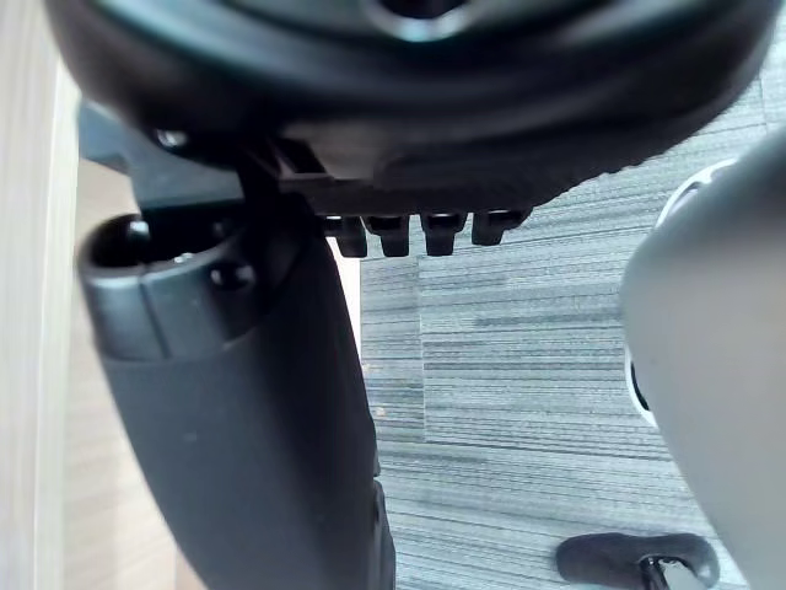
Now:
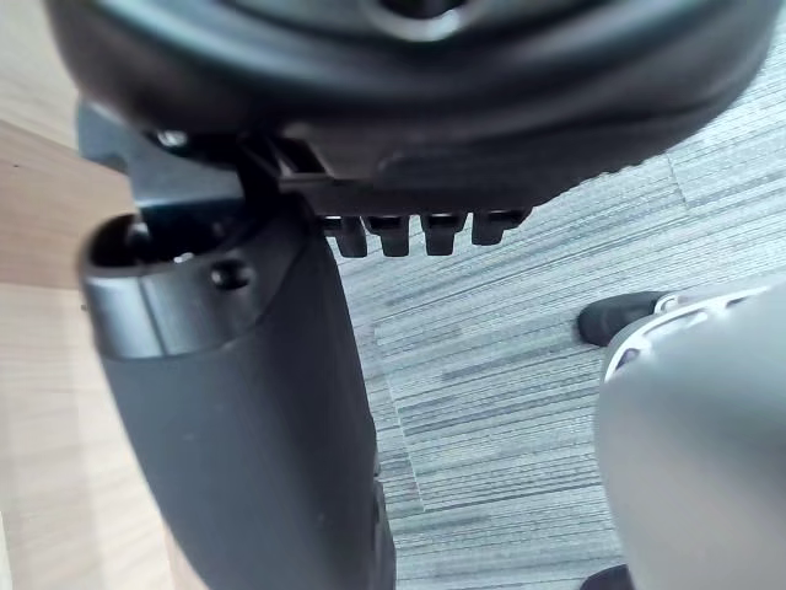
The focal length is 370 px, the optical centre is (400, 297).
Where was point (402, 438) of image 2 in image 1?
[420, 370]
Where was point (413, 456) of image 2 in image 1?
[427, 389]
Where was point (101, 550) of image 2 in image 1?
hidden
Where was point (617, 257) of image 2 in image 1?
hidden
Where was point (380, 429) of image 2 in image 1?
[401, 359]
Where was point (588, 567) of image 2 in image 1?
[571, 528]
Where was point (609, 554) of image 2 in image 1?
[595, 522]
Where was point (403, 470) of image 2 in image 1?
[414, 399]
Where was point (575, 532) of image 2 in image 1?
[567, 494]
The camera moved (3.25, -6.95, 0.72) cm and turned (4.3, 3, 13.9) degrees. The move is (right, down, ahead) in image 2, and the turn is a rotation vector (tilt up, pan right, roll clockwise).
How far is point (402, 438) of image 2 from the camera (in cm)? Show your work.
Same point in image 1: (420, 370)
Lens distortion: small
Corrected for the turn = (420, 370) rotated by (-4.3, -3, -13.9) degrees = (422, 394)
Parallax in y = 394 - 438 = -44 px
Pixels from centre = 394 - 297 = 97 px
Depth = (focal length * move down - pixels from centre * move ahead) / parallax = (370 * (-6.95) - 97 * 0.72) / (-44) = (-2571.5 - 69.84) / (-44) = -2641.34 / (-44) = 60.0 cm
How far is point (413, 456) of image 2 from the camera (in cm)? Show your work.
Same point in image 1: (427, 389)
Lens distortion: small
Corrected for the turn = (427, 389) rotated by (-4.3, -3, -13.9) degrees = (433, 411)
Parallax in y = 411 - 456 = -45 px
Pixels from centre = 411 - 297 = 114 px
Depth = (focal length * move down - pixels from centre * move ahead) / parallax = (370 * (-6.95) - 114 * 0.72) / (-45) = (-2571.5 - 82.08) / (-45) = -2653.58 / (-45) = 59.0 cm
